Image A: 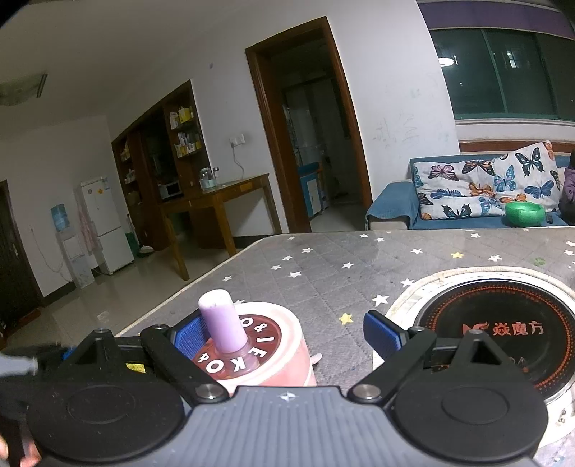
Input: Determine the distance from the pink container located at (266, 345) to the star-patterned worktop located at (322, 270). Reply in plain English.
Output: Going straight from the pink container located at (266, 345) to the star-patterned worktop located at (322, 270) covers 0.383 m.
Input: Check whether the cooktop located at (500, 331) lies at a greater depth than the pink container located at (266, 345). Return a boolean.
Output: True
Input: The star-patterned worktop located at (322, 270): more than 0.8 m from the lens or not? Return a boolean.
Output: False
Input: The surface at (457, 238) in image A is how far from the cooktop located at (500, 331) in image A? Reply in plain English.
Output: A straight line from the cooktop located at (500, 331) in image A to the surface at (457, 238) in image A would be 0.302 m long.
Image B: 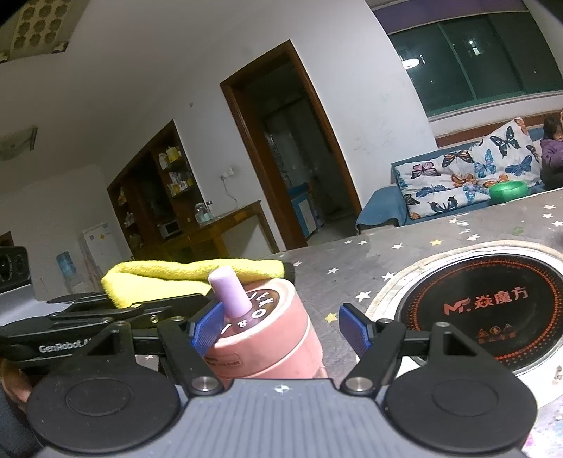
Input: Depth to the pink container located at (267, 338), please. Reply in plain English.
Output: The z-distance from the camera to the pink container located at (267, 338) is 0.126 m.
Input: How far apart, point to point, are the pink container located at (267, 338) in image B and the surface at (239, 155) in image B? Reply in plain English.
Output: Taking depth into account, the pink container located at (267, 338) in image B and the surface at (239, 155) in image B are 2.707 m apart.
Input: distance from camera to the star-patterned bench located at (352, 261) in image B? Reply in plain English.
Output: The camera is separated from the star-patterned bench located at (352, 261) in image B by 0.528 m.
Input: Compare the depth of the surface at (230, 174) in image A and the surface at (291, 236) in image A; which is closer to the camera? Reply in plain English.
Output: Looking at the surface at (230, 174) in image A and the surface at (291, 236) in image A, what sits nearer the lens is the surface at (291, 236) in image A.
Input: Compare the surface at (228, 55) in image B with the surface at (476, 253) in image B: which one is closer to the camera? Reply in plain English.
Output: From the camera's viewpoint, the closer of the surface at (228, 55) in image B and the surface at (476, 253) in image B is the surface at (476, 253) in image B.
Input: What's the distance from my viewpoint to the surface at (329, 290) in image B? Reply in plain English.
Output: The distance between the lens and the surface at (329, 290) in image B is 0.446 m.
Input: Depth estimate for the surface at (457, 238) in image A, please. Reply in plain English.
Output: Measured from the camera, the surface at (457, 238) in image A is 0.488 m away.
